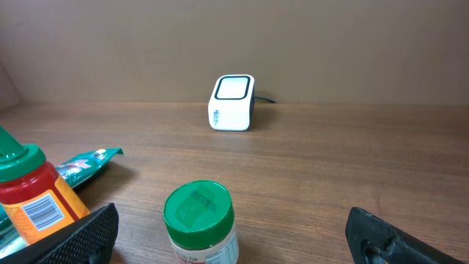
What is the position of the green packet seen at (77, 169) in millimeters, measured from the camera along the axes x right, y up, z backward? (-242, -60, -369)
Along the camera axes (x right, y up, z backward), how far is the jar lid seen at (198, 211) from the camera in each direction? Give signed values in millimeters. (-31, -73, -216)
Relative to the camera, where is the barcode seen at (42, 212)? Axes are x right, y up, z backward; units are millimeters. (-202, -86, -250)
